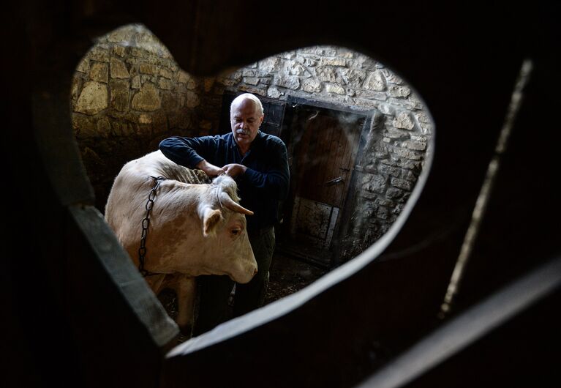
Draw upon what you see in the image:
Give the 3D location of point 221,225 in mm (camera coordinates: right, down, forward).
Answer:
(-301, 158, 1554)

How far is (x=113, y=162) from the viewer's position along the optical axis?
3174mm

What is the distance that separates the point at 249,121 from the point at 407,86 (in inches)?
79.8

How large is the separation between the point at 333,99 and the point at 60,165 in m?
3.57

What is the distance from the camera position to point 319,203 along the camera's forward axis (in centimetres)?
429

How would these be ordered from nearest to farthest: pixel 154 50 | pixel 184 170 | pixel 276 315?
pixel 276 315 < pixel 184 170 < pixel 154 50

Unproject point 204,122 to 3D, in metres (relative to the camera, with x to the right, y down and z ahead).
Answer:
(-1.07, -1.00, 4.28)

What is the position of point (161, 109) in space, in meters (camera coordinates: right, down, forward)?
(-1.42, -1.01, 3.65)

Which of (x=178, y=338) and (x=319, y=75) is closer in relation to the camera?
(x=178, y=338)

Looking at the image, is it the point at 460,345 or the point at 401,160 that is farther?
the point at 401,160

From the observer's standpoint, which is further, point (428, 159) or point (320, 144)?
point (320, 144)

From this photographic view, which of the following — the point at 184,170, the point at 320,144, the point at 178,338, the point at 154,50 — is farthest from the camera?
the point at 320,144

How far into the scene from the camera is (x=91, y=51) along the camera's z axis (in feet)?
8.75

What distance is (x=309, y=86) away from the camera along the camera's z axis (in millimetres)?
3738

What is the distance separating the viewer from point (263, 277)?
222cm

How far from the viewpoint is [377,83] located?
11.2ft

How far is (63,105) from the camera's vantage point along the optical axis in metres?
0.40

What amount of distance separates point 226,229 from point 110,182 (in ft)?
7.16

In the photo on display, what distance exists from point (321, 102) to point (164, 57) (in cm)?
189

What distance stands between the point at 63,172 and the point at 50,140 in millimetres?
41

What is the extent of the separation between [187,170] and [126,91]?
1732 millimetres

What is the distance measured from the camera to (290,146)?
4.04 m

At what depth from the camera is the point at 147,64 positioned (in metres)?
3.34
